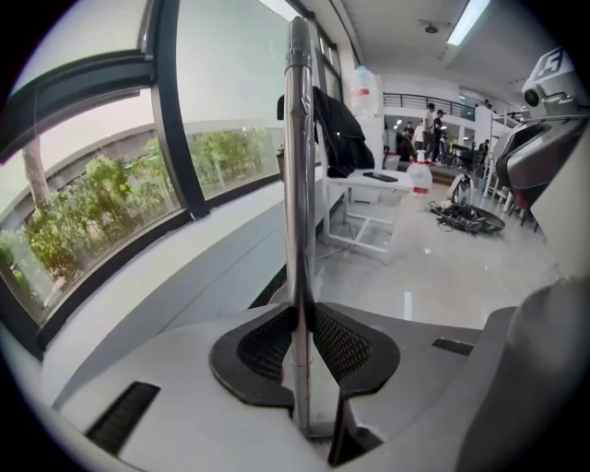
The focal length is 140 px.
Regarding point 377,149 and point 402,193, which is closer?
point 402,193

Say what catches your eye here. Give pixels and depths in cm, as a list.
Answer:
- handle (297, 139): 7.8 cm

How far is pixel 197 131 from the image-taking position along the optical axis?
17.76 inches

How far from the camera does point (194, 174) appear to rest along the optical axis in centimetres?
42.4

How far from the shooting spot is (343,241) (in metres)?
0.76

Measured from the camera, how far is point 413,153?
2.48 metres

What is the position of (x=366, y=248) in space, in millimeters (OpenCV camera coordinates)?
(366, 69, 694)

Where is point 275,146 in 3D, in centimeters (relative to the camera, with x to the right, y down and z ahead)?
(-16.1, -64.6, 89.9)

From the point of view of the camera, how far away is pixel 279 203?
1.731ft

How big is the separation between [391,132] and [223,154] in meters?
2.79

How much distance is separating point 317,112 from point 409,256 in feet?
2.86

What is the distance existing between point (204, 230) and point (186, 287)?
196 millimetres

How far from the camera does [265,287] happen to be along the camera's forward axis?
1.777ft

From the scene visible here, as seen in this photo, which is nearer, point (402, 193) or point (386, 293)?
point (402, 193)

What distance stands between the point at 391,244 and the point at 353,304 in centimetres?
36.0

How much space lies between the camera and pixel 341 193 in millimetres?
1347

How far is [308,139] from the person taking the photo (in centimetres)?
8.0

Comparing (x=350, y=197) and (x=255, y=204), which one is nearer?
(x=255, y=204)
